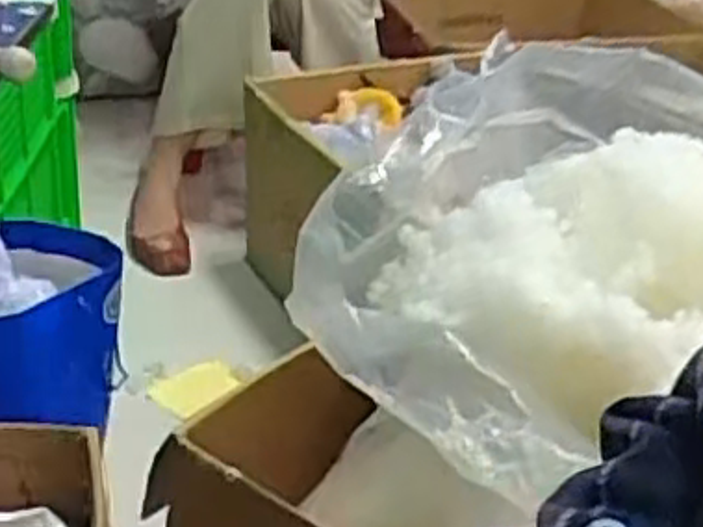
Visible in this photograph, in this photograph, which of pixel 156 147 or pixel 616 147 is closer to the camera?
pixel 616 147

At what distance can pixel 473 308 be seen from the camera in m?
0.710

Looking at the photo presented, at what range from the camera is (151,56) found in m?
2.008

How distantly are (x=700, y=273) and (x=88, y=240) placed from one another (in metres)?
0.589

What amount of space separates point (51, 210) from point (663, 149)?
3.279ft

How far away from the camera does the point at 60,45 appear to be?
1.482 m

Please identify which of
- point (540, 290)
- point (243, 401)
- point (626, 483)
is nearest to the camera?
point (626, 483)

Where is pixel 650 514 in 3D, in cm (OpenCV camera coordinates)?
(8.8, 7.5, 34.1)

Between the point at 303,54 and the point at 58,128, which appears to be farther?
the point at 303,54

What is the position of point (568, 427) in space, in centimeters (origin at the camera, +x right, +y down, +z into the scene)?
(12.7, 9.7, 67.5)

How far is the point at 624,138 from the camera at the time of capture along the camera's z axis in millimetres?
768

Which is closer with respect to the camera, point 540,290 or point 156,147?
point 540,290

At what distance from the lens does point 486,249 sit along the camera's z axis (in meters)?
0.721

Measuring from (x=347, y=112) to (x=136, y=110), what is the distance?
0.857m

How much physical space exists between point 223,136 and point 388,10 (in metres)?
0.463

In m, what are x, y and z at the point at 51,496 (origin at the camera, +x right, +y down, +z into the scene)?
(-0.263, 0.204, 0.945)

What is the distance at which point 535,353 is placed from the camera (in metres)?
0.703

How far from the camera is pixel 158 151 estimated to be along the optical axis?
1.748 metres

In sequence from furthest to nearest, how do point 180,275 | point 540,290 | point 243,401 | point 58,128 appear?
point 180,275, point 58,128, point 243,401, point 540,290

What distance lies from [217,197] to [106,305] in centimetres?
100.2

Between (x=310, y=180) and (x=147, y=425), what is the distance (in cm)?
45.6

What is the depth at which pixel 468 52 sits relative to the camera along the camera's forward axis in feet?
5.732

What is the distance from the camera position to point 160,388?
137.4cm
